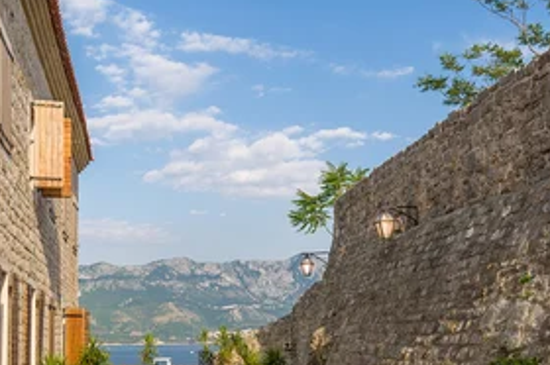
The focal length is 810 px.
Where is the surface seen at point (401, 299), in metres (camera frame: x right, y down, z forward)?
(1.95, 1.81, 12.53)

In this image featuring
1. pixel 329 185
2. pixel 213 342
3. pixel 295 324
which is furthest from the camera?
pixel 329 185

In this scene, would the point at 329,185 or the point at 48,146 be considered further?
the point at 329,185

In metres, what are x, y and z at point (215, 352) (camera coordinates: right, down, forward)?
(-2.05, 5.80, 27.34)

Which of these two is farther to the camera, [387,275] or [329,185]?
[329,185]

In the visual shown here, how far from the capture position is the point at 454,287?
10.6 meters

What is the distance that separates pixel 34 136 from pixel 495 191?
275 inches

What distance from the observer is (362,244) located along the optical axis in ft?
53.9

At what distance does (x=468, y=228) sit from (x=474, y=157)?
43.5 inches

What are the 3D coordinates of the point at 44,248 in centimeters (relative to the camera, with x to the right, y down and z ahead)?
(-433, 124, 1498)

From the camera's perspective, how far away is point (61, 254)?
1894cm

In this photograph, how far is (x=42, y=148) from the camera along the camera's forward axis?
12726mm

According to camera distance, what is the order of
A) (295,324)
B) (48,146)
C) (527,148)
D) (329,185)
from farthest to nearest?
(329,185), (295,324), (48,146), (527,148)

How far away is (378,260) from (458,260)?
13.3ft

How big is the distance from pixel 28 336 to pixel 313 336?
21.2 feet

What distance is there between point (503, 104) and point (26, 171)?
7.06m

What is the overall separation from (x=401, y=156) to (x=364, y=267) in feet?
7.97

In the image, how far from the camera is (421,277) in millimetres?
12078

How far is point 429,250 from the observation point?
1229 centimetres

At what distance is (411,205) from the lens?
551 inches

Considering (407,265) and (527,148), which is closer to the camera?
(527,148)

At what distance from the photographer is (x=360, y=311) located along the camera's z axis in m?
14.6

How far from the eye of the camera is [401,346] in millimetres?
11572
